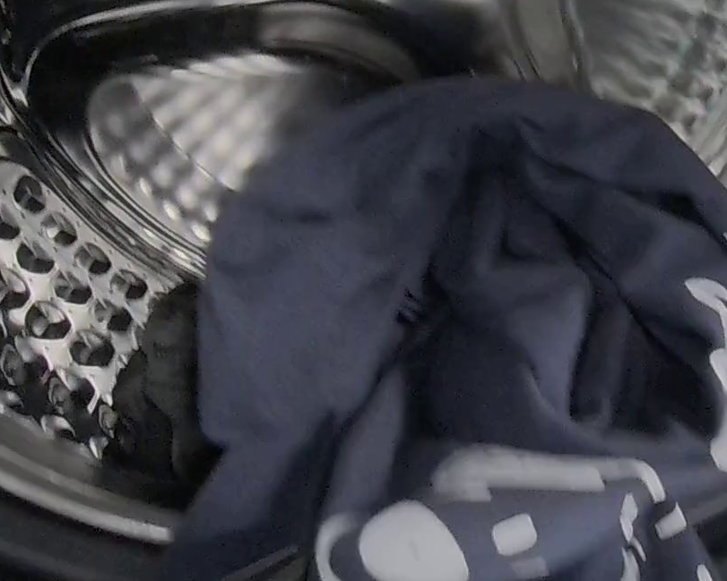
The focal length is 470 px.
depth of the spot at pixel (502, 242) (inches) ... 4.5
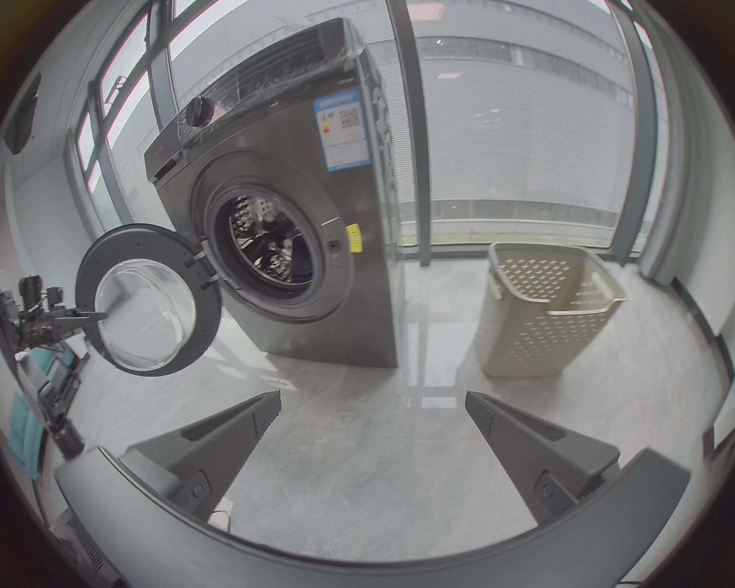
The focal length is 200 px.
depth of the spot at pixel (356, 412) (inches) ... 21.7
